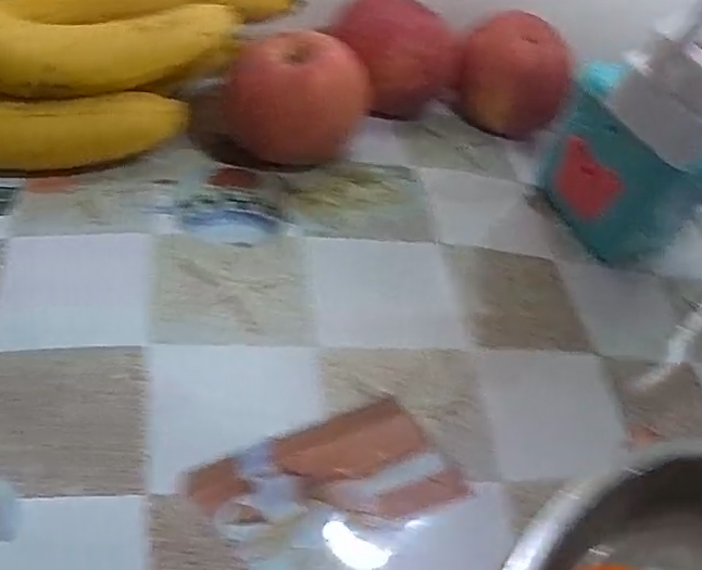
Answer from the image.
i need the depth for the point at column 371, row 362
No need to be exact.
27 cm

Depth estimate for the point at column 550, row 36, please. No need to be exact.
38 cm

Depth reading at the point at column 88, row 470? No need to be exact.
22 cm

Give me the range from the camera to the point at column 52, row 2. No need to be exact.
31 cm

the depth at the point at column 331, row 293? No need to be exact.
29 cm

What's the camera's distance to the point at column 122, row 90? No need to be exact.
31 cm

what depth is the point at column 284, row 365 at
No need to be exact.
26 cm

